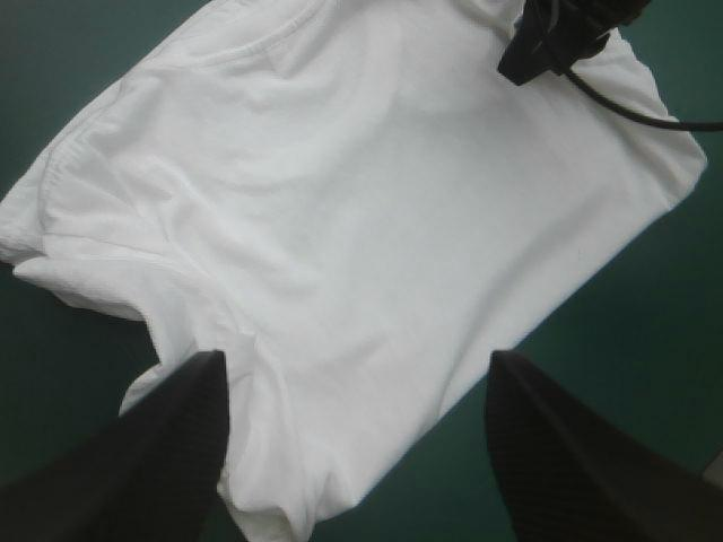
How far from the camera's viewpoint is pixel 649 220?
16.27 inches

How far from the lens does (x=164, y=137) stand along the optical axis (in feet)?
1.141

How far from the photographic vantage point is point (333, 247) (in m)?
0.357

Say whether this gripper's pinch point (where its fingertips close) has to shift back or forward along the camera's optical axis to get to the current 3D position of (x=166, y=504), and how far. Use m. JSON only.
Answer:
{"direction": "back", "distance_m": 0.035}

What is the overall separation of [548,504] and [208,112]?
321 mm

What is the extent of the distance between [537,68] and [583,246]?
128 mm

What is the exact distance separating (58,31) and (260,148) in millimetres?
144

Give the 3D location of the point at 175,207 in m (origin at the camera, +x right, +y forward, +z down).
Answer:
(-0.109, 0.338, -0.022)

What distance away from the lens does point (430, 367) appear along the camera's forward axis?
0.351 m

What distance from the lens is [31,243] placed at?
318 mm

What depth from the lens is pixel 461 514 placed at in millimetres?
343

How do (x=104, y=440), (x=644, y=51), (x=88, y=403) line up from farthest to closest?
(x=644, y=51), (x=88, y=403), (x=104, y=440)

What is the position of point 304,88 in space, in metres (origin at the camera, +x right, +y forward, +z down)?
(-0.035, 0.376, -0.104)

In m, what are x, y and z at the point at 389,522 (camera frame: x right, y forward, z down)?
(0.019, 0.334, 0.166)

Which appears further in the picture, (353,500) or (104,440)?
(353,500)

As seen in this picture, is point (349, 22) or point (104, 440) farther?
point (349, 22)

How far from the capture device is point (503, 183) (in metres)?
0.392

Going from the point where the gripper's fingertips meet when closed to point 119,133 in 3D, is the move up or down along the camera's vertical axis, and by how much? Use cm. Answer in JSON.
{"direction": "up", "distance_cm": 9.9}

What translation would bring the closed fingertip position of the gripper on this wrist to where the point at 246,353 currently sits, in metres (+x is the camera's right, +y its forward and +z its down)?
(-0.065, 0.201, 0.032)

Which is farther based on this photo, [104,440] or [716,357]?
[716,357]

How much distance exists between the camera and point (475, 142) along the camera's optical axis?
395 millimetres

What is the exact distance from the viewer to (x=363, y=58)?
0.391 metres

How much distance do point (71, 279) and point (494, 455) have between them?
23.9cm

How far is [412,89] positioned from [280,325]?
0.188 meters

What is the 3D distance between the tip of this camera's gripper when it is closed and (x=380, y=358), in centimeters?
23.2

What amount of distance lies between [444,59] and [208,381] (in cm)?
35.1

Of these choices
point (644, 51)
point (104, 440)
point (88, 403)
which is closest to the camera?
point (104, 440)
